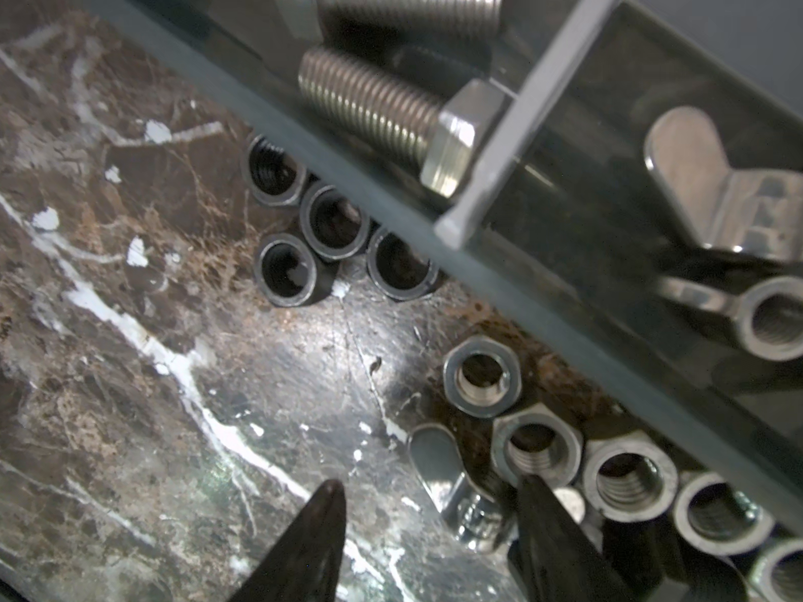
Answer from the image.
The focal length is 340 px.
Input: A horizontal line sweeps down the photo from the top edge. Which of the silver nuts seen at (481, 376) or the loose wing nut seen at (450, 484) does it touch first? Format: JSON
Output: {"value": "the silver nuts"}
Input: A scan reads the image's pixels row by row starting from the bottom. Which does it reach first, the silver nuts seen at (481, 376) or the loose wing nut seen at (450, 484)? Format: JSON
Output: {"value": "the loose wing nut"}
